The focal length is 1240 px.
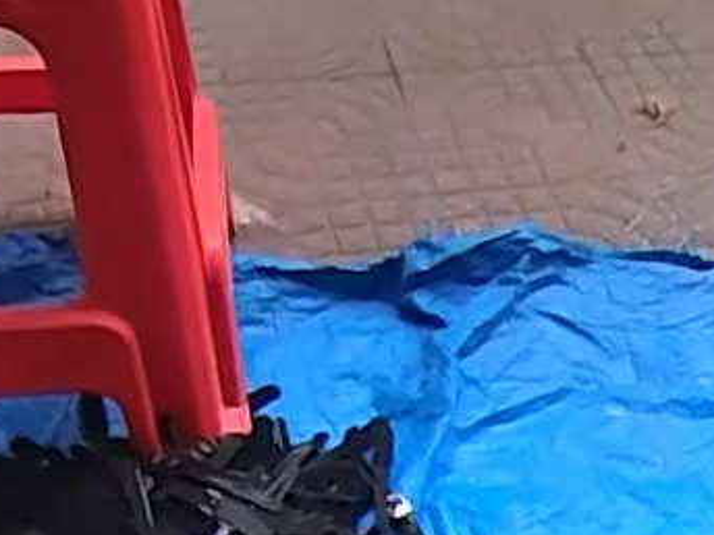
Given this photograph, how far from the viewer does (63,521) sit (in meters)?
0.92

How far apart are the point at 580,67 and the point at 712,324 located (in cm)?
45.8

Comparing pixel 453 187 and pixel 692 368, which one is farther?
pixel 453 187

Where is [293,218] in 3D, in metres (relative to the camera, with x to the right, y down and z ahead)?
(-0.067, -0.052, 1.323)

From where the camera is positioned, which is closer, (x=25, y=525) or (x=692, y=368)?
(x=25, y=525)

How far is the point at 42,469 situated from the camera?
986 mm

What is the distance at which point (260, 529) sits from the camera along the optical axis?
3.022 feet

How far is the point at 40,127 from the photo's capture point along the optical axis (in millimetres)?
1267

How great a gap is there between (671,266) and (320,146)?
438 mm

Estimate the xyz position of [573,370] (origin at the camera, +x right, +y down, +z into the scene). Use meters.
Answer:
(0.207, 0.098, 1.183)

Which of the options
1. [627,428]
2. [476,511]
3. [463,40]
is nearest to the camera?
[476,511]

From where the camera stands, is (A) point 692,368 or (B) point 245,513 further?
(A) point 692,368

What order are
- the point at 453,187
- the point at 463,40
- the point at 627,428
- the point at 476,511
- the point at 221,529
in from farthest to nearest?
1. the point at 463,40
2. the point at 453,187
3. the point at 627,428
4. the point at 476,511
5. the point at 221,529

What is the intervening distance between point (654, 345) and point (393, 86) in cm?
48.8

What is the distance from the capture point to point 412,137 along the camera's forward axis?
1457 millimetres

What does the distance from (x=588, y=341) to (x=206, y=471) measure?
42.2 centimetres

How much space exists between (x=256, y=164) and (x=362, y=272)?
31.2 centimetres

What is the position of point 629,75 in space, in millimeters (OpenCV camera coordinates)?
(348, -245, 1572)

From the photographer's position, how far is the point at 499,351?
3.813ft

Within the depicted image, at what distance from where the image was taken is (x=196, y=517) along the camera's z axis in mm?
920

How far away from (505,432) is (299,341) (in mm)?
228

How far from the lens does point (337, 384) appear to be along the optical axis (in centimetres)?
113.8

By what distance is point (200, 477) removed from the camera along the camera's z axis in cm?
96.1
